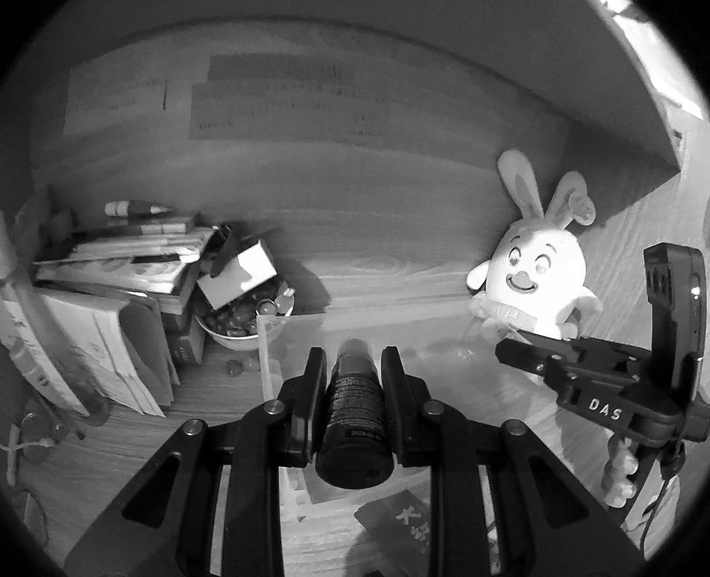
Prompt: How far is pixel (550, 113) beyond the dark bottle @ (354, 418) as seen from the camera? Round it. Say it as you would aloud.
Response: Nineteen centimetres

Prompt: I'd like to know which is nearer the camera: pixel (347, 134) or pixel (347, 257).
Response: Pixel (347, 134)

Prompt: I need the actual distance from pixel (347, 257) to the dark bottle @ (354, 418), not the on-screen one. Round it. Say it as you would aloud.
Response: Twenty-eight centimetres

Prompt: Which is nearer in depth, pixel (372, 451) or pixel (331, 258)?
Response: Pixel (372, 451)

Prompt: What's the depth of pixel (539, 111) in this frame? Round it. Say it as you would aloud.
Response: Twenty-seven centimetres

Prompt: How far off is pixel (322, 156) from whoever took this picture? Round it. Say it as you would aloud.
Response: Twenty-six centimetres

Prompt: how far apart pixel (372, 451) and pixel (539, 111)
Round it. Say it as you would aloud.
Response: Forty-five centimetres

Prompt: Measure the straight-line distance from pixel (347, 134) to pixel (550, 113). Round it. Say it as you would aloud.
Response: Thirty-two centimetres

